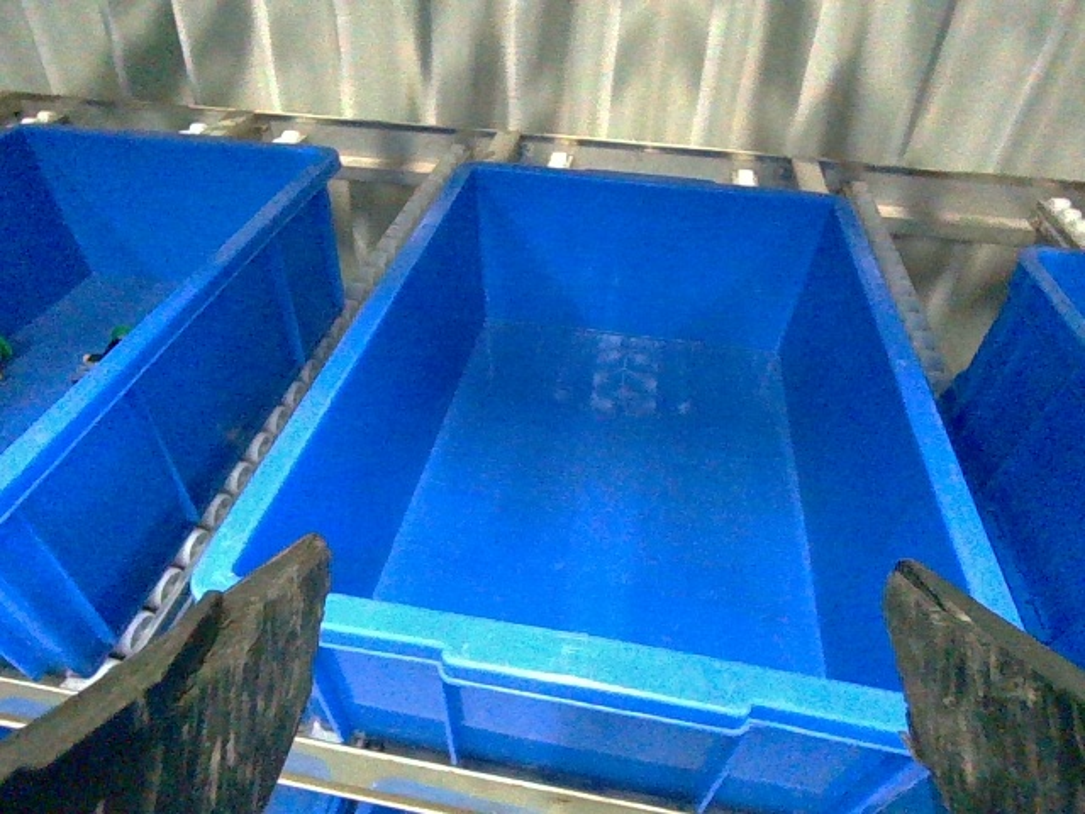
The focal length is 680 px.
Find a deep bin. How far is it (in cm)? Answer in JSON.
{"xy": [619, 458], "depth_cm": 58.6}
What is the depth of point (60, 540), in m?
0.386
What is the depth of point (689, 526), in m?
0.529
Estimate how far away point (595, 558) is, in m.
0.504
